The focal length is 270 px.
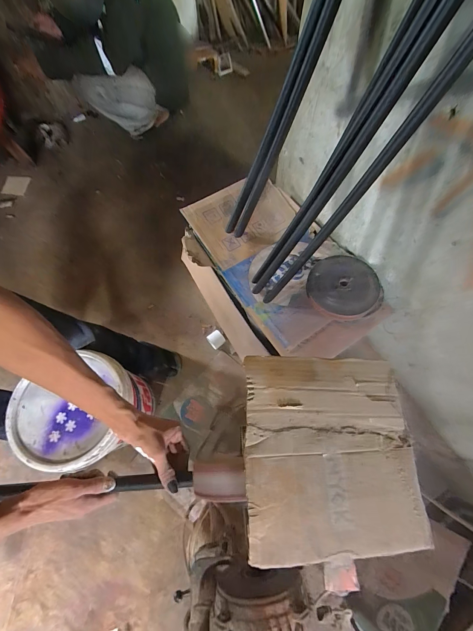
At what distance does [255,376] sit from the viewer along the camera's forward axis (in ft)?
1.12

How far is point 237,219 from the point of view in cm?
89.4

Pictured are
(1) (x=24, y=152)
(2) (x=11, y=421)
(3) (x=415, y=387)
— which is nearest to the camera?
(2) (x=11, y=421)

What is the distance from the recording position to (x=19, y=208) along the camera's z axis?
139.0 centimetres

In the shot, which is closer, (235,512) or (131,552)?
(235,512)

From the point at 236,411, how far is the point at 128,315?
0.64 m

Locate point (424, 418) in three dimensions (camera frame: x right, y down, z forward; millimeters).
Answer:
(650, 355, 934)

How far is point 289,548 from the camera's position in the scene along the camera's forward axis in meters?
0.28

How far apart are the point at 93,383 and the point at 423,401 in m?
1.01

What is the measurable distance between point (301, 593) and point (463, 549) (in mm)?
780

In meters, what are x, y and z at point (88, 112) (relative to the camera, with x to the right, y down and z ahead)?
(-0.849, -1.164, 1.552)

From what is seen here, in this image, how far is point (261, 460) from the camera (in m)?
0.30

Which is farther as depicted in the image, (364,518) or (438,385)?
(438,385)

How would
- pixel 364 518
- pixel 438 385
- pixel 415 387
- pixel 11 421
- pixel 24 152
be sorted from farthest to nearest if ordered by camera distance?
pixel 24 152
pixel 415 387
pixel 438 385
pixel 11 421
pixel 364 518

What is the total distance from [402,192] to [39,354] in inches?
30.98

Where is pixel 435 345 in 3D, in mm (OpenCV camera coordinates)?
(564, 85, 766)

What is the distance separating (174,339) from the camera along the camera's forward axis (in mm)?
1184

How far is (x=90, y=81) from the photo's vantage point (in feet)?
3.65

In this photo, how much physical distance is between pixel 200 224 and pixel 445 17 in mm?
659

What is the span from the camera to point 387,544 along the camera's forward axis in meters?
0.29

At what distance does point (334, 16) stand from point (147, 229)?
1.08m

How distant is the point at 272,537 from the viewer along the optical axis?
0.919 feet

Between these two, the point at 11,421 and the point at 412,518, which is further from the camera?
the point at 11,421
